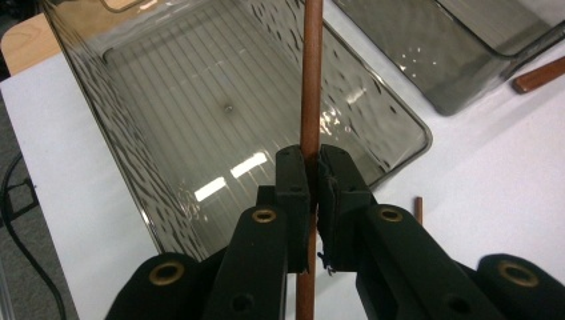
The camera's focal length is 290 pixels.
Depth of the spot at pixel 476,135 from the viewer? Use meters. 0.238
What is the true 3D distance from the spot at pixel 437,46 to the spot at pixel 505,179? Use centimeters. 11.7
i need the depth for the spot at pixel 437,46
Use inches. 8.2
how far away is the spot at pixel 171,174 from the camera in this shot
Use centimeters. 23.6
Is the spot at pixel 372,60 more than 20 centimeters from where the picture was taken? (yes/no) Yes
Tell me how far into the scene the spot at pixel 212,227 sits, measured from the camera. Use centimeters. 22.1
